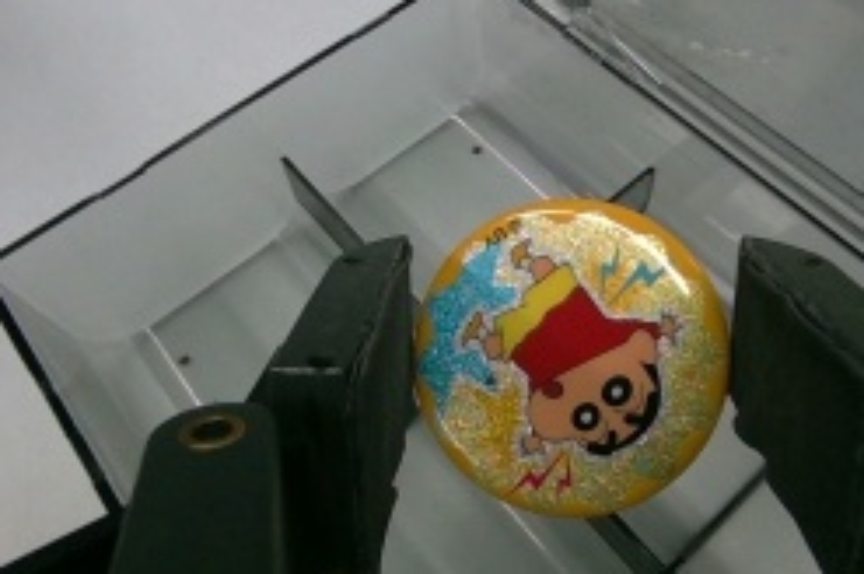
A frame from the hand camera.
Query: Which of the image's two halves, right or left, should you print if you want the round badge out of the print?
Result: left
Query: Is there more horizontal room between the round badge and the right edge of the photo than between it and the left edge?
Result: no
